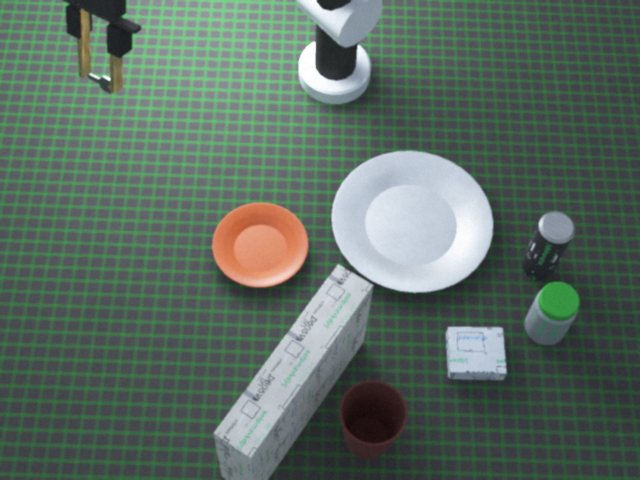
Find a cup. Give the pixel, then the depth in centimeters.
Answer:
[372, 418], 151.2 centimeters

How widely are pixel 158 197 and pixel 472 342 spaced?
1.795 feet

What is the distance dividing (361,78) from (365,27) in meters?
0.133

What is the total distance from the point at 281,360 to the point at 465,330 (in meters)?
0.340

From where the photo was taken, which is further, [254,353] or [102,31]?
[102,31]

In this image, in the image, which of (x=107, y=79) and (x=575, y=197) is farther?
(x=575, y=197)

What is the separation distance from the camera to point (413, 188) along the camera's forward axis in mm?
1695

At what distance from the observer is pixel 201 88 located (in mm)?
1780

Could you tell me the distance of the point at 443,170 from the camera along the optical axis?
1699mm

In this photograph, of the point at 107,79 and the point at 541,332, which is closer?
the point at 107,79

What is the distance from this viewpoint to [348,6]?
1.580 meters

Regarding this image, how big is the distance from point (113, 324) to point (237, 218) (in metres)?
0.253

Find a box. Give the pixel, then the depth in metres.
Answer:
(294,379), 1.331 metres

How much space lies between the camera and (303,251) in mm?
1621

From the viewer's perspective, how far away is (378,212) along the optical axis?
1.672 m

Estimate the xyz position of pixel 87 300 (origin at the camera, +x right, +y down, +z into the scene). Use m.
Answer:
(-0.353, 0.092, 1.590)

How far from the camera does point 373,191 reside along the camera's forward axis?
168.7cm

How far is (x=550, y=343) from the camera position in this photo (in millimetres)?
1566

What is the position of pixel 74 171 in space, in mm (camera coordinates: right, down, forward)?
(-397, -111, 1696)
